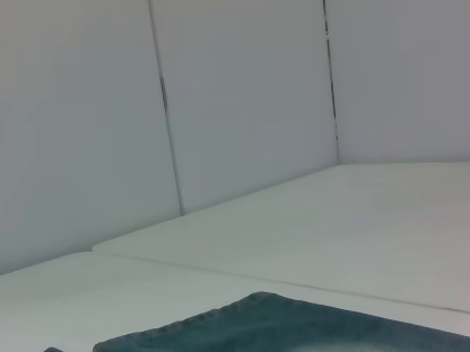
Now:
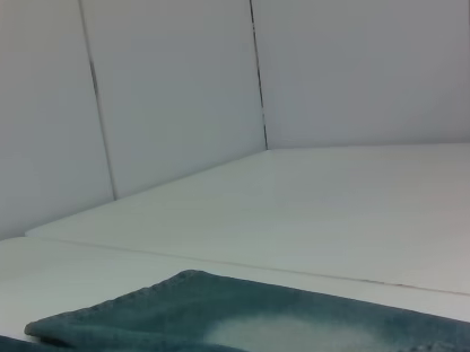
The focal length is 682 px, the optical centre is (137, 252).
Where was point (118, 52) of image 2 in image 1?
[188, 67]
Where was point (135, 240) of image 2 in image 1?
[203, 258]
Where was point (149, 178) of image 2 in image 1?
[217, 193]
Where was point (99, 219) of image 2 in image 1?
[166, 234]
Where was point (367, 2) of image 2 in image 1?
[449, 14]
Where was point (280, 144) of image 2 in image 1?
[353, 159]
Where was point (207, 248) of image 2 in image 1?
[278, 269]
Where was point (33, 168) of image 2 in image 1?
[101, 183]
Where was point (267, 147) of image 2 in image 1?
[338, 161]
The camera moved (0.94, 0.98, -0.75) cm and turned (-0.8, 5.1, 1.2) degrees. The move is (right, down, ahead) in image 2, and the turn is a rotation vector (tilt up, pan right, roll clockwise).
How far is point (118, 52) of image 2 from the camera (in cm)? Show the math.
In image 1: (188, 67)
Lens distortion: small
Without the rotation = (188, 67) rotated by (0.8, -5.1, -1.2) degrees = (123, 57)
Parallax in x = 123 - 118 = 5 px, too small to triangulate
Depth by eye ≈ 108.5 cm
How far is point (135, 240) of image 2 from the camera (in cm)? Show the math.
In image 1: (203, 258)
Lens distortion: small
Without the rotation = (203, 258) rotated by (0.8, -5.1, -1.2) degrees = (142, 248)
Parallax in y = 248 - 240 = 8 px, too small to triangulate
Depth by eye ≈ 85.0 cm
